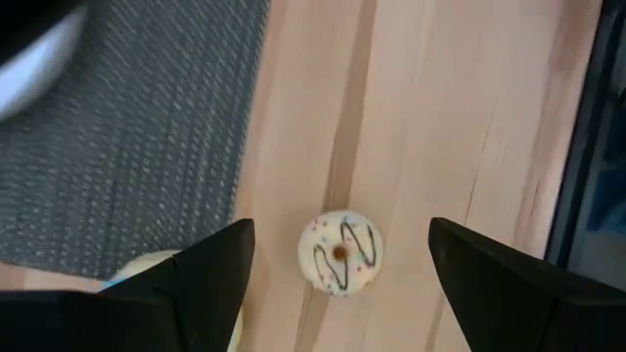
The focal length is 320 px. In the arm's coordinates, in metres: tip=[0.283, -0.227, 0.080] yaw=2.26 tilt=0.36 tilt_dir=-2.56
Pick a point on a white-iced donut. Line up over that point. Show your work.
White-iced donut: pixel (339, 247)
Spot straight below the gripper: (328, 212)
Gap right in the image ≈ 0.006 m
Gap up in the image ≈ -0.019 m
Image right, in the arm's axes = (cos(yaw), sin(yaw)) = (cos(2.26), sin(2.26)) = (-0.636, 0.772)
Image up, in the arm's axes = (-sin(yaw), cos(yaw)) = (-0.772, -0.636)
Move = gap right * image right + gap up * image up = 0.006 * (-0.636, 0.772) + (-0.019) * (-0.772, -0.636) = (0.011, 0.017) m
Goal = tip + move = (0.283, -0.227) + (0.011, 0.017) = (0.294, -0.210) m
Length of the move = sqrt(0.011^2 + 0.017^2) = 0.02025 m
Lined up before moving (within 0.02 m)? 0.02025 >= 0.02, so no
